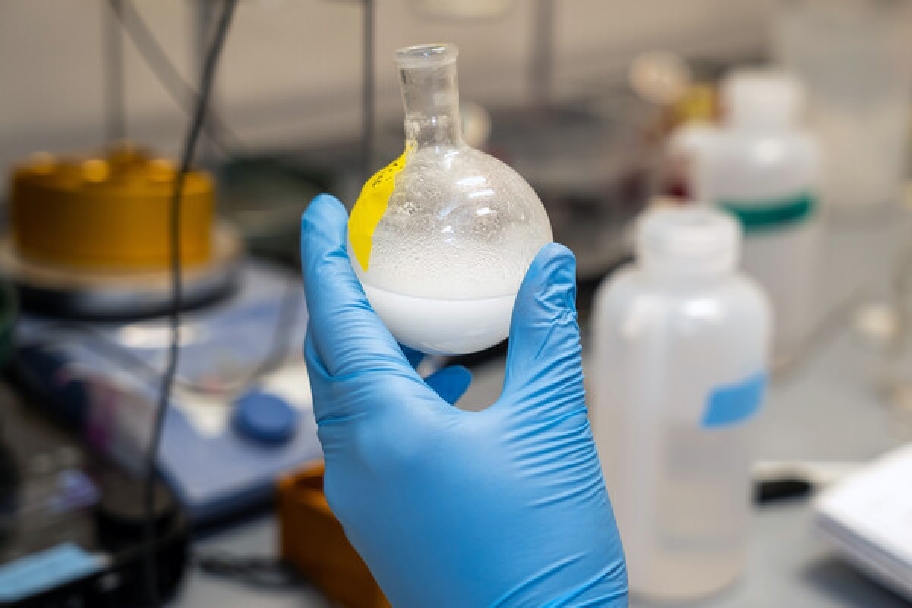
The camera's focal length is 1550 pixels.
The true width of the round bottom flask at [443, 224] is seven centimetres.
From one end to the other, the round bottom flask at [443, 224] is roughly eleven centimetres.
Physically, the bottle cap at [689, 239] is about five centimetres in length.
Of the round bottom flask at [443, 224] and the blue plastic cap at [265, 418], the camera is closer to the round bottom flask.
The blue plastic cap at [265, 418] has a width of three centimetres.
